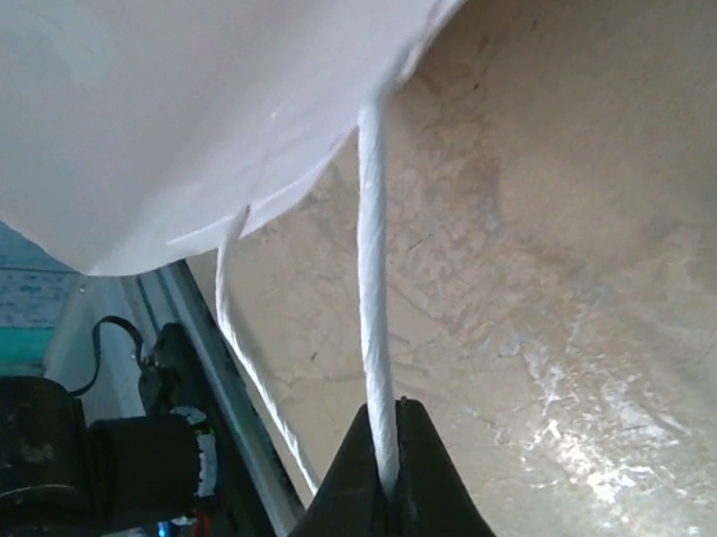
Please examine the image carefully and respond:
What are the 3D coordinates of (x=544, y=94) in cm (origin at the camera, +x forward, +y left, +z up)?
(20.4, -7.2, 6.7)

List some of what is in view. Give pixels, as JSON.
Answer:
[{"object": "smooth paper bag", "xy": [150, 54]}]

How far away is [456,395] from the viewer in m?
0.222

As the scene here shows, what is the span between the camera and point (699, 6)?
0.544 ft

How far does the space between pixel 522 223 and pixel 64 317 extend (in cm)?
56.5

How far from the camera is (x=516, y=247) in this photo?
8.17 inches

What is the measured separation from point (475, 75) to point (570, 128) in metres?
0.055

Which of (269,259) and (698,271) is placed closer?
(698,271)

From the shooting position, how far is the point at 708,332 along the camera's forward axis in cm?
15.7

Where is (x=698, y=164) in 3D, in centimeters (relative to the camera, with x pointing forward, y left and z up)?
(16.2, -10.6, 3.3)

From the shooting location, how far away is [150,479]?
0.303 metres

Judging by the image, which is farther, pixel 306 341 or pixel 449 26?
pixel 306 341

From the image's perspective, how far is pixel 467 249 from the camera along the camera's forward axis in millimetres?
224

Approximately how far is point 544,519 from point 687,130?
140 millimetres

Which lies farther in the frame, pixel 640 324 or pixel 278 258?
pixel 278 258

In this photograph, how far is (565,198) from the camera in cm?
19.4

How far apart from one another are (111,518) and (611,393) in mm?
252

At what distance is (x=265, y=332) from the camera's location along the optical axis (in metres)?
0.326
